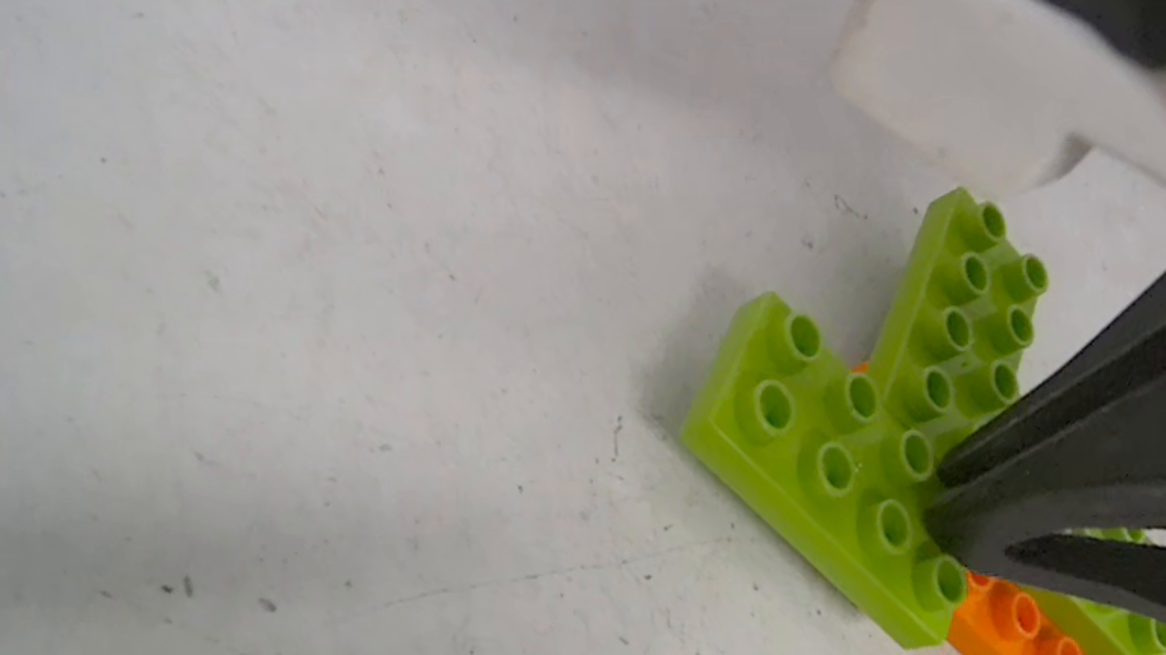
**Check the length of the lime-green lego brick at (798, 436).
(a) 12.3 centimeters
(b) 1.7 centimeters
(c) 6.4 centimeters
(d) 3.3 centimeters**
(c) 6.4 centimeters

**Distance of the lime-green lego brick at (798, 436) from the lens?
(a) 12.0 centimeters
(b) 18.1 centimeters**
(b) 18.1 centimeters

